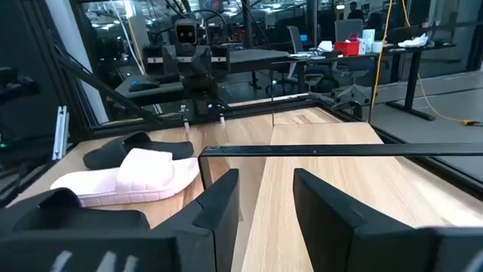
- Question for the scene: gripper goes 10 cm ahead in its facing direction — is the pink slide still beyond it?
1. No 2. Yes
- 2.
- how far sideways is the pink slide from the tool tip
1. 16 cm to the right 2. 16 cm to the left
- 2.
